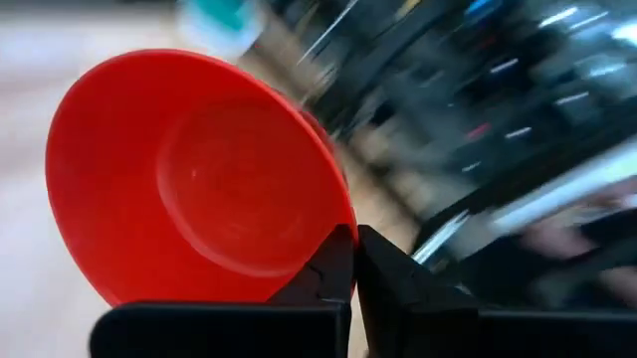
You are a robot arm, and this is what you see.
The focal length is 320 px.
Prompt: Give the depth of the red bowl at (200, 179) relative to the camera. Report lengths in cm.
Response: 14.9 centimetres

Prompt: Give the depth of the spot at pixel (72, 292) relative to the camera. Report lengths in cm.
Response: 31.2 centimetres

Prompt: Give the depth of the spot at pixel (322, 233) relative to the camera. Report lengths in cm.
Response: 13.6 centimetres

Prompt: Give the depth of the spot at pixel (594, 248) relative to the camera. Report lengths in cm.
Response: 67.2 centimetres

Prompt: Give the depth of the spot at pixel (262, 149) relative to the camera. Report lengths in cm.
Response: 14.0 centimetres

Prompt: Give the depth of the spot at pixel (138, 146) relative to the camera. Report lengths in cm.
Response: 13.7 centimetres

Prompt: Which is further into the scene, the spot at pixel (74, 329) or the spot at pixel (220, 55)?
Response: the spot at pixel (220, 55)

